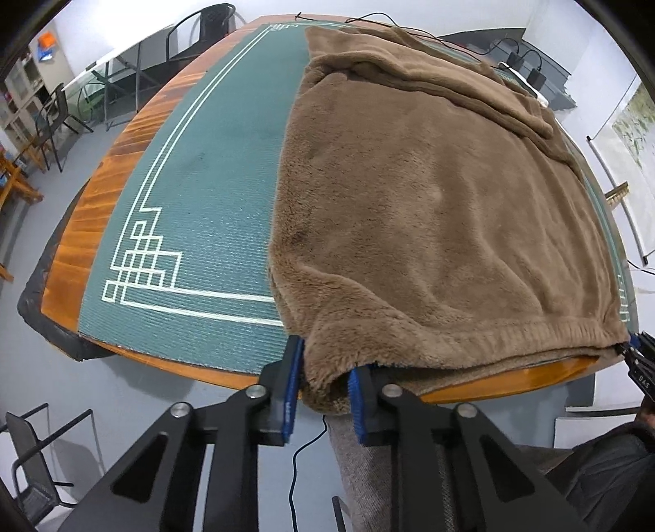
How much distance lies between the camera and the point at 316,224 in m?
0.16

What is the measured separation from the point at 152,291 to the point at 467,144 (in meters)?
0.32

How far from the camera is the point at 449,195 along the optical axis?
6.84 inches

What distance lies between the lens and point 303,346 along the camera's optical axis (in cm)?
10.3

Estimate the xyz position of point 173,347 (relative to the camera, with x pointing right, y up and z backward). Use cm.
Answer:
(-9.9, -4.5, -14.1)

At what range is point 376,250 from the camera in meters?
0.15

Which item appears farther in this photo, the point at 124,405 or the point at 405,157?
the point at 124,405

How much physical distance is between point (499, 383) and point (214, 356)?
0.670 ft

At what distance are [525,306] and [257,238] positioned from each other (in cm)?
20.3

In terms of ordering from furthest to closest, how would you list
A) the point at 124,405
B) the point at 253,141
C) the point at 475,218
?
the point at 124,405, the point at 253,141, the point at 475,218

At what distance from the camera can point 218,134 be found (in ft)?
0.68

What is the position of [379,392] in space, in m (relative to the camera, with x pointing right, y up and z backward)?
(0.019, -0.038, -0.076)

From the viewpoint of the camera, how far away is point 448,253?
0.513 ft

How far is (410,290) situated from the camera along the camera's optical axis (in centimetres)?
14.5

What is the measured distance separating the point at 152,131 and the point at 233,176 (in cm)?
16.8

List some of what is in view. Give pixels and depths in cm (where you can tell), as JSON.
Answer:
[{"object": "brown fleece sweater", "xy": [430, 212], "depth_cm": 16.7}, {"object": "green mat", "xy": [196, 212], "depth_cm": 17.5}, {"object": "cable", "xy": [294, 468]}]

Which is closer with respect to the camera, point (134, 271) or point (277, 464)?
point (134, 271)

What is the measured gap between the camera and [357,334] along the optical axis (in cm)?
10.1
